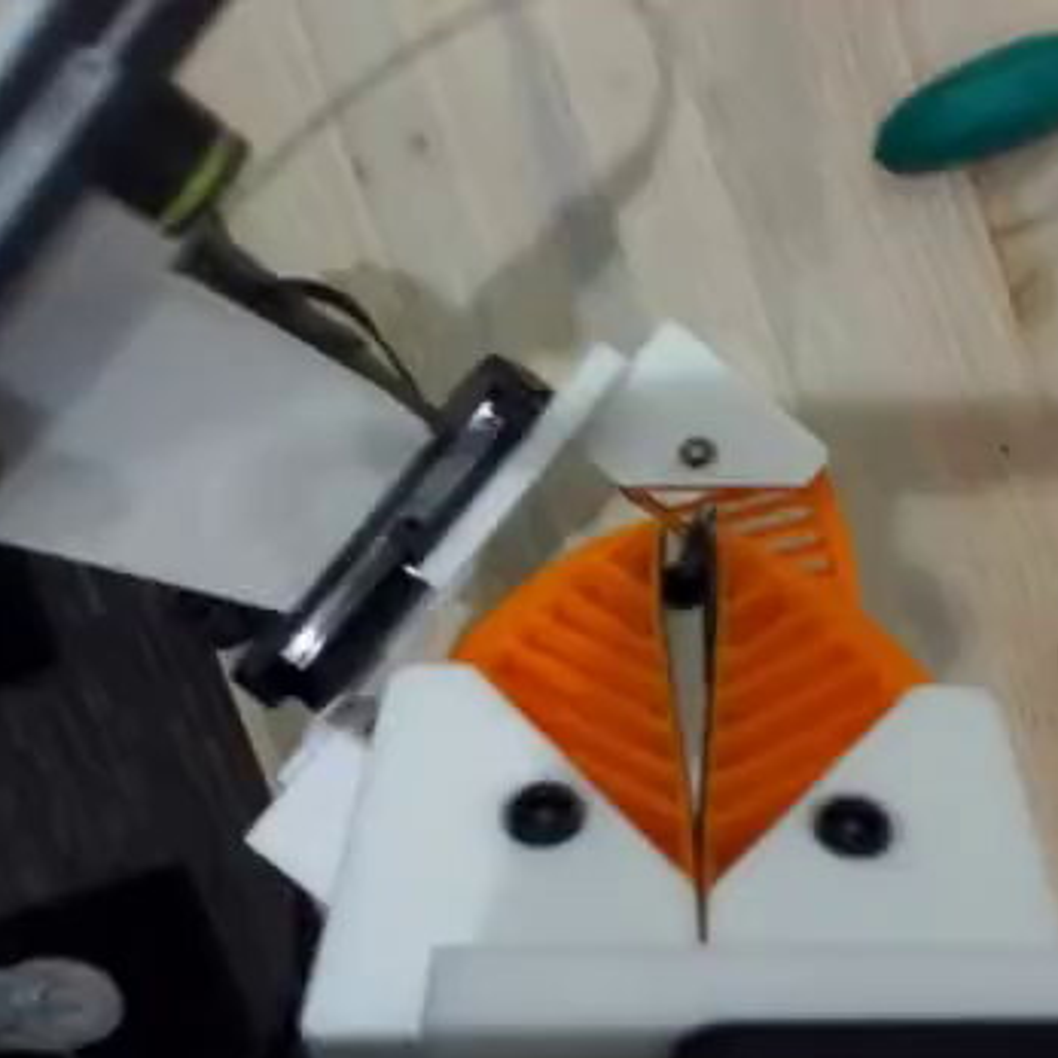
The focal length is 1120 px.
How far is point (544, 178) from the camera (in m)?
0.45
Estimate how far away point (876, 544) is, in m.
0.45
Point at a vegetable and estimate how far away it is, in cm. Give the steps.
Pixel: (998, 99)
Edge pixels: (976, 57), (1014, 147)
Size in the image = sqrt((1014 - 976)^2 + (147 - 57)^2) = 98 px
Actual size ≈ 3.5 cm
Depth = focal length * actual size / size in the image = 1120 * 3.5 / 98 = 40.0 cm
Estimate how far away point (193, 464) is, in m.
0.21
